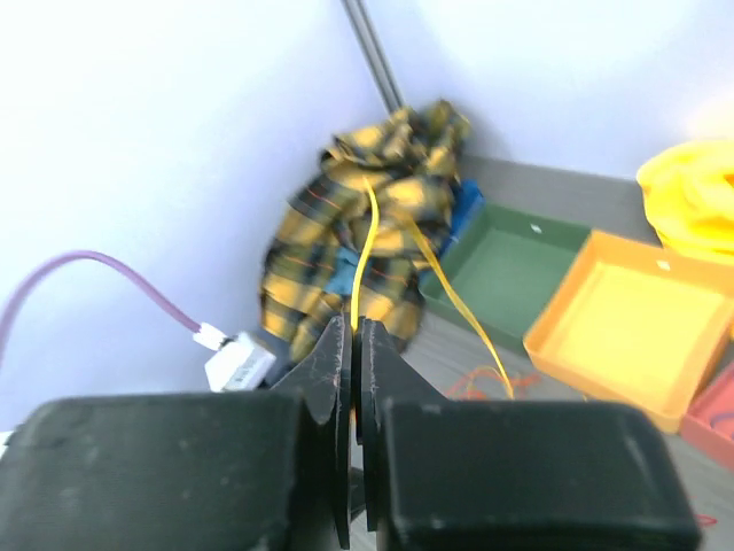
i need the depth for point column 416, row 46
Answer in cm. 79.6cm
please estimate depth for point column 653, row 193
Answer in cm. 60.1cm
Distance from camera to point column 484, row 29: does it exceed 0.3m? yes
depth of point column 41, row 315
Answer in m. 0.620m
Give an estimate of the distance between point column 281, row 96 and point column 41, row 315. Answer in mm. 496mm
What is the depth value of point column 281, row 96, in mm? 768mm
